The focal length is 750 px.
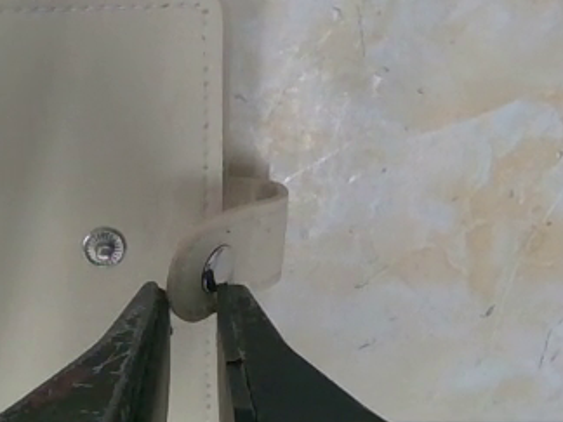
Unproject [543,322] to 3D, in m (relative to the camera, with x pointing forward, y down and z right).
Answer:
(0.207, 0.030, 0.069)

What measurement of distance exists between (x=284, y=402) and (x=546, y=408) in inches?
6.04

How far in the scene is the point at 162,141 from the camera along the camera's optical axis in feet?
0.497

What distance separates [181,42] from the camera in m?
0.146

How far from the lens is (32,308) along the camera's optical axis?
0.157 metres

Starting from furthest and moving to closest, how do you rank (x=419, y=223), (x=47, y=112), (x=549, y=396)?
1. (x=549, y=396)
2. (x=419, y=223)
3. (x=47, y=112)

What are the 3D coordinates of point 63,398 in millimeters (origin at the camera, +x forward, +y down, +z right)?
(87, 22, -26)

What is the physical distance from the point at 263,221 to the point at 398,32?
5.3 centimetres

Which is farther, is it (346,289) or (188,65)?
(346,289)

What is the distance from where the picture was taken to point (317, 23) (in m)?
0.167

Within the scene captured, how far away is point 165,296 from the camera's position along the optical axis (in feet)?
0.486

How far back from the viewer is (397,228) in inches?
7.43

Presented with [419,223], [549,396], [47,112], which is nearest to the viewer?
[47,112]

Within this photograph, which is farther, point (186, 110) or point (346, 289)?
point (346, 289)

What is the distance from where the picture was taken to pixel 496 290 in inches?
7.92

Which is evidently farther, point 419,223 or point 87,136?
point 419,223

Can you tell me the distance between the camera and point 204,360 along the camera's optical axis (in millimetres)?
183

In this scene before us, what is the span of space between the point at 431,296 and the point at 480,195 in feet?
0.094

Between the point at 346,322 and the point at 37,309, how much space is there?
78 mm

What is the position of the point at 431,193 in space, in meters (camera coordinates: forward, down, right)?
(0.188, -0.004, 0.036)

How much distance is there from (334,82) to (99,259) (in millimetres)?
66

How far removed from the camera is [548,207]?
0.196 meters
